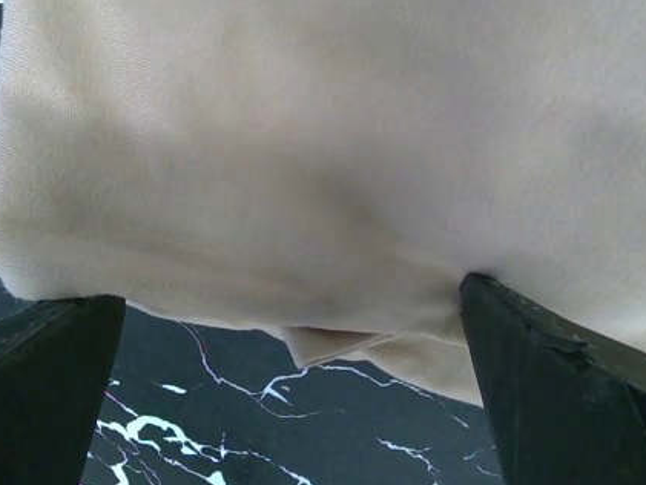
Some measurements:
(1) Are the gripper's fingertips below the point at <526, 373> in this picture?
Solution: no
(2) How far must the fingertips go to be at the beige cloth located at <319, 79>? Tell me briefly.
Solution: roughly 0.052 m
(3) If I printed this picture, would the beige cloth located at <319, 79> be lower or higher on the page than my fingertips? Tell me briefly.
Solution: The beige cloth located at <319, 79> is higher in the picture.
